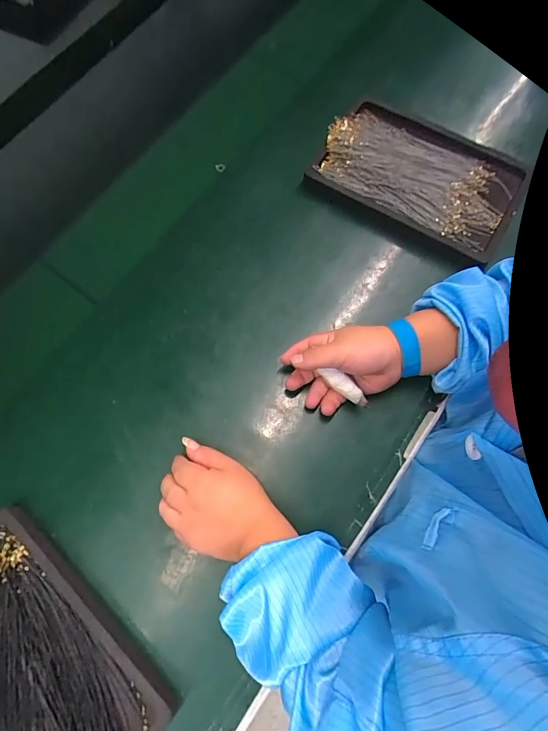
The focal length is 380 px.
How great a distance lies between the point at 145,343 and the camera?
43.4cm

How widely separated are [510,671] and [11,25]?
103.9 centimetres

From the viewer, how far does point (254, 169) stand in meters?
0.505

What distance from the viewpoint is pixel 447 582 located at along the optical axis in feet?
0.699

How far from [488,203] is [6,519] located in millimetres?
619

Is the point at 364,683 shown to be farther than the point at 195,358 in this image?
No

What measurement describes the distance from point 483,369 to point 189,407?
297 millimetres

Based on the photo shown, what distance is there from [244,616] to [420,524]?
161 mm

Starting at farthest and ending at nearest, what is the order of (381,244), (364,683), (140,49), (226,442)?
1. (140,49)
2. (381,244)
3. (226,442)
4. (364,683)

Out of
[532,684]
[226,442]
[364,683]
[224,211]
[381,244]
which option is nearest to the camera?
[532,684]

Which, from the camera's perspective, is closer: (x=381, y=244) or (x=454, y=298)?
(x=454, y=298)

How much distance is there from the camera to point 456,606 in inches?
7.82

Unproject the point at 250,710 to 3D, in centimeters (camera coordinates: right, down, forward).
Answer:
(-2.2, 31.1, 34.3)

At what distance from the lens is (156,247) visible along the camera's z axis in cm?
45.1

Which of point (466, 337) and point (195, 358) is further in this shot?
point (195, 358)

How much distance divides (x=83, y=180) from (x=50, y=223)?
111mm

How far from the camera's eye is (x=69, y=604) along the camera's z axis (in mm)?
349

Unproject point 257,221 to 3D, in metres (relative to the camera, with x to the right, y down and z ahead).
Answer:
(-0.021, -0.187, 0.494)

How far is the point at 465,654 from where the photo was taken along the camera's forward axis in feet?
0.600

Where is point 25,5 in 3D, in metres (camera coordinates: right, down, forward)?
(-0.401, -0.579, 0.612)

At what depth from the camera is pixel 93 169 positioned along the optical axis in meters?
0.646

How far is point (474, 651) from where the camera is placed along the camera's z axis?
0.179 meters

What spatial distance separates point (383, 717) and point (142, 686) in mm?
229
